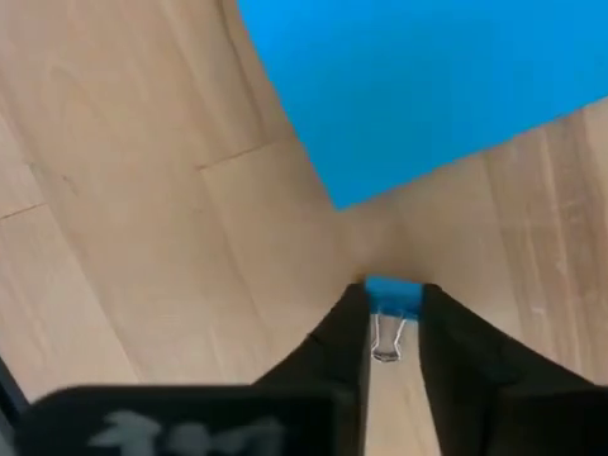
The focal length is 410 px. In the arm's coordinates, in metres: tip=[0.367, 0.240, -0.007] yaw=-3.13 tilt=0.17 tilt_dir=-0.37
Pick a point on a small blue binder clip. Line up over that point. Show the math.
Small blue binder clip: at (390, 295)
Going straight down, the gripper lands at: (391, 299)
Error right in the image ≈ 0.000 m
Error up in the image ≈ 0.005 m
Image right, in the arm's axes = (cos(yaw), sin(yaw)) = (cos(-3.13), sin(-3.13)) = (-1.000, -0.012)
Image up, in the arm's axes = (-sin(yaw), cos(yaw)) = (0.012, -1.000)
Move = error right · image right + error up · image up = 0.000 · (-1.000, -0.012) + 0.005 · (0.012, -1.000) = (0.000, -0.005) m
Goal = tip + move = (0.367, 0.240) + (0.000, -0.005) = (0.367, 0.235) m
Length of the move = √(0.000² + (-0.005)²) = 0.005 m
Lined up to begin with (within 0.02 m)? 0.005 < 0.02, so yes
